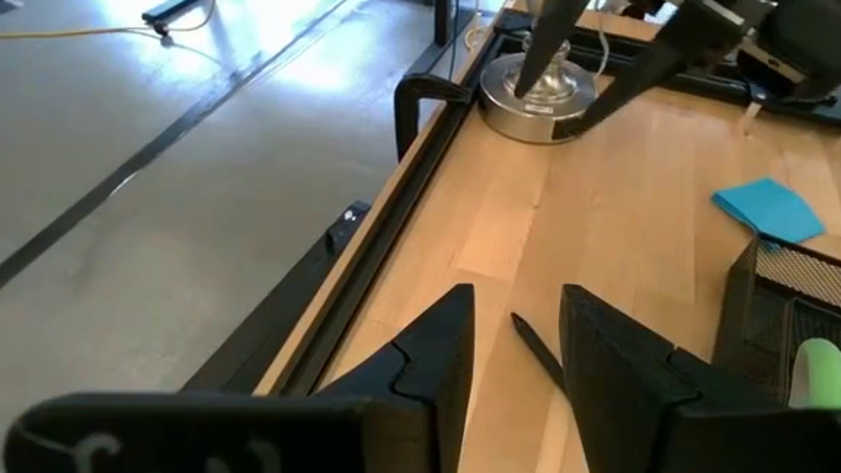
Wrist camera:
In order to align with the black pen, should the arm translate left or right?
Right
Teleop check: in the wrist view, should I jog up or down to line up with the black pen, and how far?
14.5 centimeters down
How far does the hand need to go straight ahead to be even with the black pen?
17.6 centimeters
